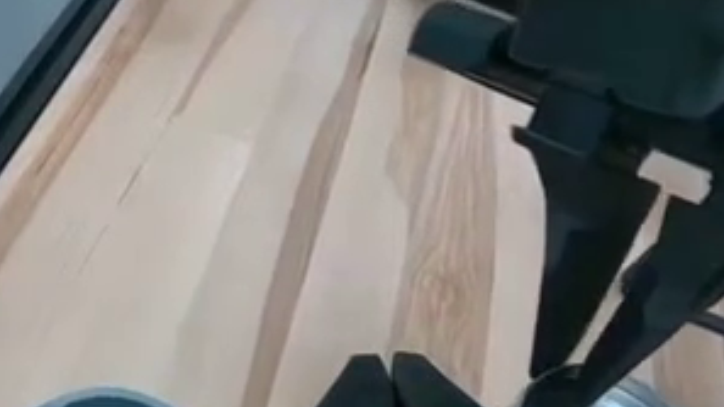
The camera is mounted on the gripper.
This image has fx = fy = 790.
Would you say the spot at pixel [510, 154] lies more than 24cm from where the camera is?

yes

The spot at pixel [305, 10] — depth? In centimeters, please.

about 48.4cm

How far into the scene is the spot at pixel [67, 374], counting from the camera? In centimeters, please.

about 29.0cm

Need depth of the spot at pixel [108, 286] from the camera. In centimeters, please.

about 32.1cm

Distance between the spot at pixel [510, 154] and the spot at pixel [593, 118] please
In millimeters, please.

about 231mm

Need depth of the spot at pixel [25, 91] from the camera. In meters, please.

about 0.373m

